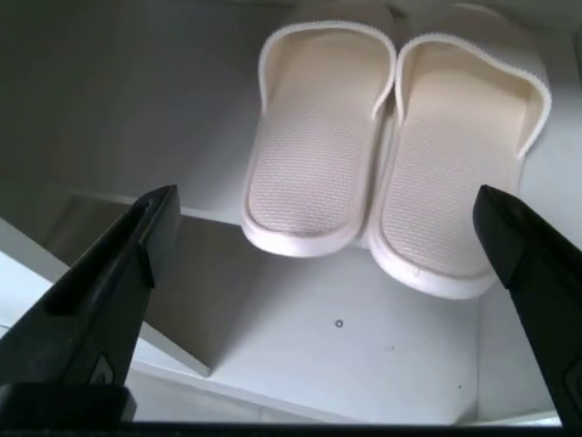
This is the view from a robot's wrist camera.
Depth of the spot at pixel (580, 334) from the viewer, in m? Somewhere near 0.079m.
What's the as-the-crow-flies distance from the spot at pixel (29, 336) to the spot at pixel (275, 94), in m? It comes to 0.237m.
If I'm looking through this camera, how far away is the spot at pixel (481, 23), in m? Depth: 0.271m.
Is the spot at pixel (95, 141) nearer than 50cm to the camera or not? Yes.
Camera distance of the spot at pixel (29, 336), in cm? It's 7.2cm away.
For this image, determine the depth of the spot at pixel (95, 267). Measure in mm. Its depth is about 88mm.
